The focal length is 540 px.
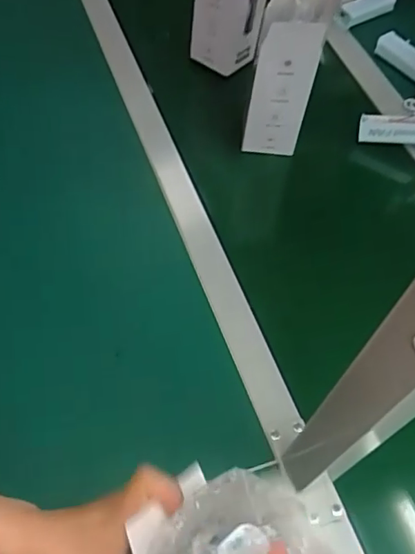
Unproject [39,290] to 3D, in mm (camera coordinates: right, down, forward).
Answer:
(-202, 17, 633)

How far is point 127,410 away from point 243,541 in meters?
0.357

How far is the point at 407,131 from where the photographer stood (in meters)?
0.756

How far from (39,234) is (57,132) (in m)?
0.183

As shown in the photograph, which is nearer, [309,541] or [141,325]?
[309,541]

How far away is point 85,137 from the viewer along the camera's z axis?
0.762 meters

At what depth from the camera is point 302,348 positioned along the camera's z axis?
952mm

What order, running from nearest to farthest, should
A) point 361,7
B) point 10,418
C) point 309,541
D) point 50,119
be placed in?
point 309,541 < point 10,418 < point 50,119 < point 361,7

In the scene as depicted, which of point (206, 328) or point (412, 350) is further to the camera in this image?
point (206, 328)

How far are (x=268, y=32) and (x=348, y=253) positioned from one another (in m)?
0.441

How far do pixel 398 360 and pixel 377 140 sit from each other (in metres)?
0.561

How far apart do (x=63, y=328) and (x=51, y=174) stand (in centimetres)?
22.3

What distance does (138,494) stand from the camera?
0.312m

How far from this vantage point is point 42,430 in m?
0.605

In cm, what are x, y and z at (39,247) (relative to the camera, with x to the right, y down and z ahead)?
(-21.0, -3.5, 66.1)

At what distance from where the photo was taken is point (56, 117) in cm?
79.4

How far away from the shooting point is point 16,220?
67.3cm

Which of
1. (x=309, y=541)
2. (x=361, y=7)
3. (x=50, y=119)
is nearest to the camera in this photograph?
(x=309, y=541)

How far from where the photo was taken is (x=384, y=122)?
76.3cm

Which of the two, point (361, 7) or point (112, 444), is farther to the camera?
point (361, 7)

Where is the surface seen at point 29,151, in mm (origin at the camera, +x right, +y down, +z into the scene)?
(-246, -170, 737)

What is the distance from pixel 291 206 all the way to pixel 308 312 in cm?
19.2

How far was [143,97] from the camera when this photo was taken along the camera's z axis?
3.042ft
